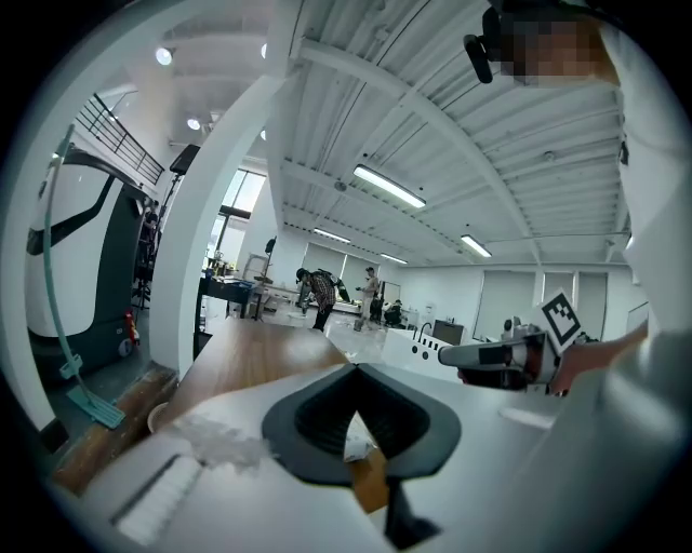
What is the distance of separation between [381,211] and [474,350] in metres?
3.113

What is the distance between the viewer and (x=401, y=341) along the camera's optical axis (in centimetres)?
238.2

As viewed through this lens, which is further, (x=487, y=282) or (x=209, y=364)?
(x=487, y=282)

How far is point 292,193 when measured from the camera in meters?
3.460

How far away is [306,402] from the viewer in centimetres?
6.5

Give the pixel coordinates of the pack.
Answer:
(356, 437)

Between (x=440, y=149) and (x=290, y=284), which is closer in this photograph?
(x=440, y=149)

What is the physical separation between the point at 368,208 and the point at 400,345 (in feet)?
9.205

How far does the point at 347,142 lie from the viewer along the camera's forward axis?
179.9 centimetres

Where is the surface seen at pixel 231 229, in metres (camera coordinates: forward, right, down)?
(5.232, -4.455, -1.899)

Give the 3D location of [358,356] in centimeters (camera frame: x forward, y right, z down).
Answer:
(257.9, 13.6, 129.5)

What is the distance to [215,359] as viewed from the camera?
424 millimetres

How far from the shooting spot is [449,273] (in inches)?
179.90

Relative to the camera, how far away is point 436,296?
4.728m

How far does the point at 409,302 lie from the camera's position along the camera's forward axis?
5263 mm

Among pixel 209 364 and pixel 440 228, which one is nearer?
pixel 209 364

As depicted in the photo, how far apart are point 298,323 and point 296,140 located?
2912 millimetres

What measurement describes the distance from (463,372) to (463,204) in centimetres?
306.4
